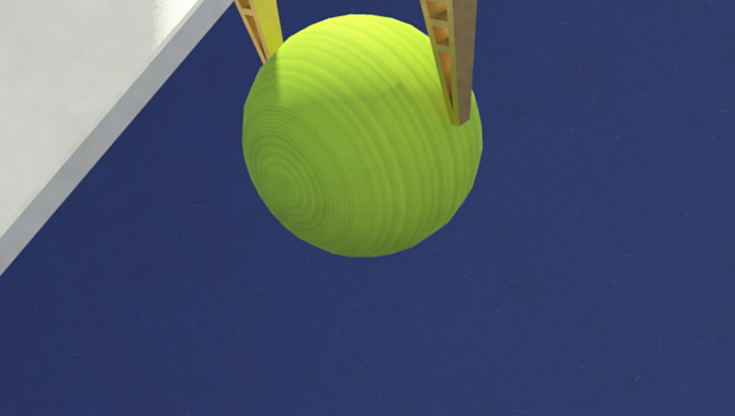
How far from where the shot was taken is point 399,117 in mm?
486

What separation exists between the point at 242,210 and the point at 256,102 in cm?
98.4

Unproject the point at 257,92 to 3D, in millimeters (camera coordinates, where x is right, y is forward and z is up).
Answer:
(-36, 508, 38)

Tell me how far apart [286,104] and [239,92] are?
41.61 inches

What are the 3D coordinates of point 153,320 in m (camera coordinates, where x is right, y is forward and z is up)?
(-0.202, 1.442, -0.106)

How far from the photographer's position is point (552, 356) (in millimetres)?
1404

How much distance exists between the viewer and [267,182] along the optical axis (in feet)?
1.670

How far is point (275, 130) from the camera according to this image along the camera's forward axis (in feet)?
1.630

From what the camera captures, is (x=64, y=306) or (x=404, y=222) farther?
(x=64, y=306)

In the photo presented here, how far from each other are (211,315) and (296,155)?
963 millimetres

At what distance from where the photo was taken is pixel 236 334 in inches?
56.32

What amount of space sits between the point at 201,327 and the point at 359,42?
38.08 inches

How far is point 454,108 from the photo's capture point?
1.599 feet

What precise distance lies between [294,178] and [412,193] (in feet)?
0.127

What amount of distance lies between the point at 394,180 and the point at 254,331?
95.7 centimetres

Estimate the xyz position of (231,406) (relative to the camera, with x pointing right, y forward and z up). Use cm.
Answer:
(-12.4, 140.1, -18.2)

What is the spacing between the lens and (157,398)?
1408 mm

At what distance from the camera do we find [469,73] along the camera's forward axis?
1.583ft

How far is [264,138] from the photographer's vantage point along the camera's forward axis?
50.1 centimetres

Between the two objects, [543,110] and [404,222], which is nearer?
[404,222]

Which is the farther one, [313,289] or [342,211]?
[313,289]
